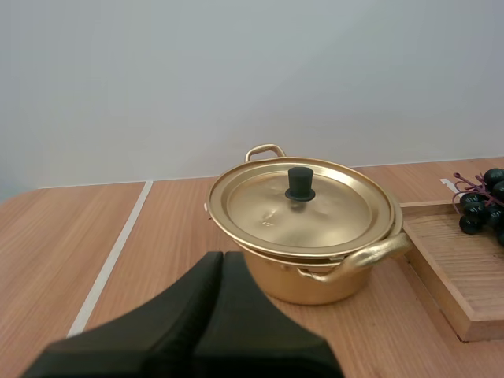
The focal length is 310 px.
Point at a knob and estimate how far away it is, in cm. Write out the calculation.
Location: (299, 183)
Opposite edges: (300, 167), (300, 201)
Span in the image = 201 - 167 = 34 px
Real span: about 3.1 cm
Distance = focal length * real span / span in the image = 310 * 3.1 / 34 = 28.3 cm
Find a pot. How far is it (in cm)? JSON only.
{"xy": [295, 287], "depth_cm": 24.9}
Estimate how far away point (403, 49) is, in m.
0.41
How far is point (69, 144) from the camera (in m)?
0.46
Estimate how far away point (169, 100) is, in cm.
43.1
